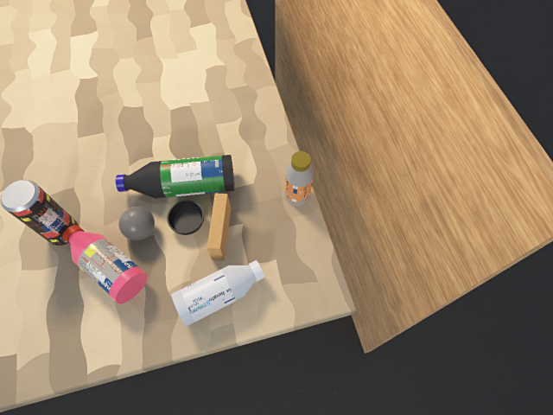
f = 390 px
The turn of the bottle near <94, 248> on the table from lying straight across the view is 39 deg.
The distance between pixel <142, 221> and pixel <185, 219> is 0.08 metres.
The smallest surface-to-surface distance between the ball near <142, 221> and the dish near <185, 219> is 0.02 metres.
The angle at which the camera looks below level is 62 deg.
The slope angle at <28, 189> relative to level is 0 deg.
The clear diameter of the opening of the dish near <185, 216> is 0.06 metres.
